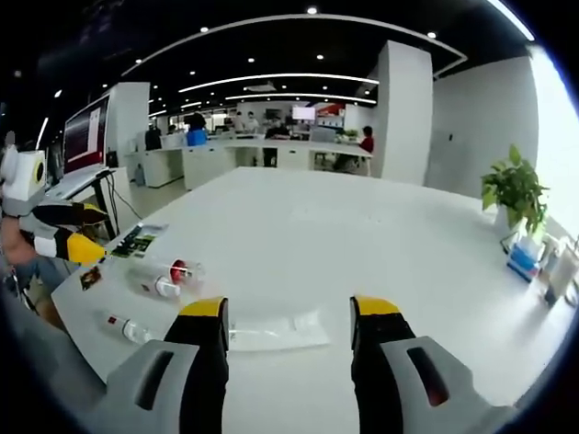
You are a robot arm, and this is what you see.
Q: How far is the spot at pixel (383, 112) away from the spot at pixel (384, 177) (m)? A rough figure will do. Reply in plain English.
A: That's roughly 1.0 meters.
Q: Given the spot at pixel (383, 112) and the spot at pixel (187, 294), return the one closer to the camera. Reply in plain English.
A: The spot at pixel (187, 294) is closer to the camera.
Q: i need the depth for the spot at pixel (175, 188)
Measure in m. A rough figure will do. Reply in plain English.
A: I'd say 3.0 meters.
Q: How far does the camera sit from the spot at pixel (323, 343) (m)? A rough figure will do. Reply in plain English.
A: Depth: 0.2 meters.
Q: Would you say the spot at pixel (231, 153) or the spot at pixel (265, 338) is farther from the camera? Reply in plain English.
A: The spot at pixel (231, 153) is deeper.
Q: Quick one: depth of the spot at pixel (384, 177) (m)? A rough figure will do. Reply in plain English.
A: The spot at pixel (384, 177) sits about 2.5 meters away.
